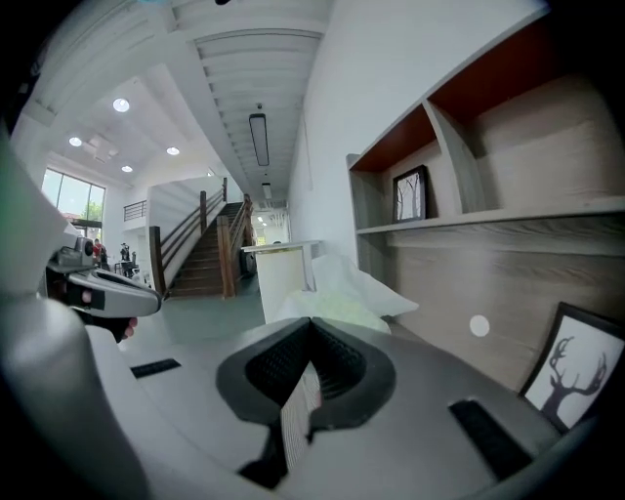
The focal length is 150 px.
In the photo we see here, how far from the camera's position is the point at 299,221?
249.7cm

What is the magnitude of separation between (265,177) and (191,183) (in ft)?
6.944

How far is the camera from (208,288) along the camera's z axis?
2.224m

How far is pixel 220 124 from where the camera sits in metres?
1.514

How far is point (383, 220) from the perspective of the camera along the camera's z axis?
469 mm

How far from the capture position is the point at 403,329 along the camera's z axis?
40.7 centimetres

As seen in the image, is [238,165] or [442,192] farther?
[238,165]

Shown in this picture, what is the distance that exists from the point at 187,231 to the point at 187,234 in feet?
0.376

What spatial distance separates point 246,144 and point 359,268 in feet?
9.523

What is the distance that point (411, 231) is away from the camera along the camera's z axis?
37.0 centimetres

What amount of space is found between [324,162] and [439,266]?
3.413ft

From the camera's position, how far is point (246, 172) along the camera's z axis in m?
3.186

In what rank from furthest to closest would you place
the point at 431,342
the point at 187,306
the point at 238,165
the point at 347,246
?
1. the point at 238,165
2. the point at 187,306
3. the point at 347,246
4. the point at 431,342

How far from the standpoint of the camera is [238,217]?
3246mm

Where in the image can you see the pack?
[344,292]

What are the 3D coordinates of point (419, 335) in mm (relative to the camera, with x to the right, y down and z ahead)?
(323, 269, 354)

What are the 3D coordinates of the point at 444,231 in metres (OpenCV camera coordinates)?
(0.299, -0.035, 0.270)

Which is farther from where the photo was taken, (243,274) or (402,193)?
(243,274)
